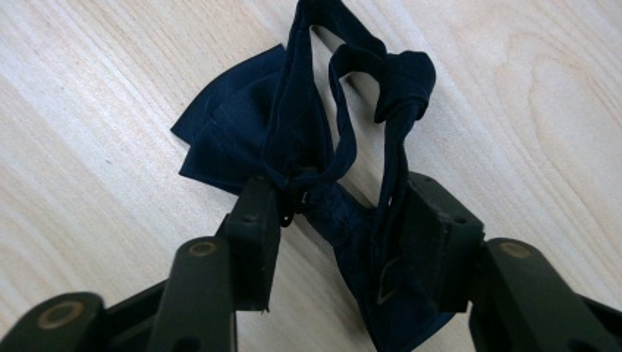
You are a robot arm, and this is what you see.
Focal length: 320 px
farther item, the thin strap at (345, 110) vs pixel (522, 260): thin strap at (345, 110)
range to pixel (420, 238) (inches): 3.1
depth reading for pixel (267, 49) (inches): 4.6
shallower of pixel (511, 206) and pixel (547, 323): pixel (547, 323)
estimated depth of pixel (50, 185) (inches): 4.5
